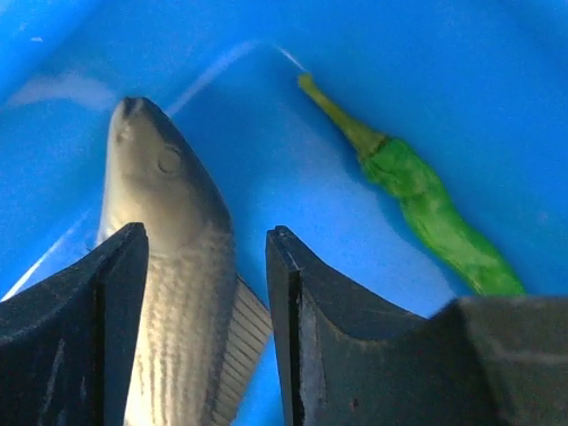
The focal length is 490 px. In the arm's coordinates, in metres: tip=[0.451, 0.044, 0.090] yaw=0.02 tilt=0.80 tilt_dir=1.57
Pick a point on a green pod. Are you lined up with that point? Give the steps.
Green pod: at (396, 169)
Spot straight below the gripper: (208, 215)
Gap right in the image ≈ 0.081 m
Gap up in the image ≈ 0.015 m
Image right, in the arm's axes = (cos(yaw), sin(yaw)) = (cos(0.02), sin(0.02)) = (1.000, 0.020)
Image up, in the arm's axes = (-sin(yaw), cos(yaw)) = (-0.020, 1.000)
Move = gap right · image right + gap up · image up = 0.081 · (1.000, 0.020) + 0.015 · (-0.020, 1.000) = (0.081, 0.017) m
New position = tip + move = (0.451, 0.044) + (0.081, 0.017) = (0.532, 0.061) m
Length of the move = √(0.081² + 0.017²) = 0.083 m
Lined up (within 0.02 m)? 0.083 ≥ 0.02, so no
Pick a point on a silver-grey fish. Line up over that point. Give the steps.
Silver-grey fish: at (203, 321)
Spot straight below the gripper: (208, 215)
Gap right in the image ≈ -0.002 m
Gap up in the image ≈ -0.045 m
Image right, in the arm's axes = (cos(yaw), sin(yaw)) = (cos(0.02), sin(0.02)) = (1.000, 0.020)
Image up, in the arm's axes = (-sin(yaw), cos(yaw)) = (-0.020, 1.000)
Move = gap right · image right + gap up · image up = -0.002 · (1.000, 0.020) + (-0.045) · (-0.020, 1.000) = (-0.001, -0.045) m
New position = tip + move = (0.451, 0.044) + (-0.001, -0.045) = (0.450, -0.001) m
Length of the move = √((-0.001)² + (-0.045)²) = 0.045 m
Lined up already (within 0.02 m)? 0.045 ≥ 0.02, so no
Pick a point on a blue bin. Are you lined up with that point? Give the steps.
Blue bin: at (455, 24)
Spot straight below the gripper: (208, 215)
Gap right in the image ≈ 0.068 m
Gap up in the image ≈ 0.060 m
Image right, in the arm's axes = (cos(yaw), sin(yaw)) = (cos(0.02), sin(0.02)) = (1.000, 0.020)
Image up, in the arm's axes = (-sin(yaw), cos(yaw)) = (-0.020, 1.000)
Move = gap right · image right + gap up · image up = 0.068 · (1.000, 0.020) + 0.060 · (-0.020, 1.000) = (0.067, 0.061) m
New position = tip + move = (0.451, 0.044) + (0.067, 0.061) = (0.518, 0.105) m
Length of the move = √(0.067² + 0.061²) = 0.091 m
Lined up (within 0.02 m)? 0.091 ≥ 0.02, so no
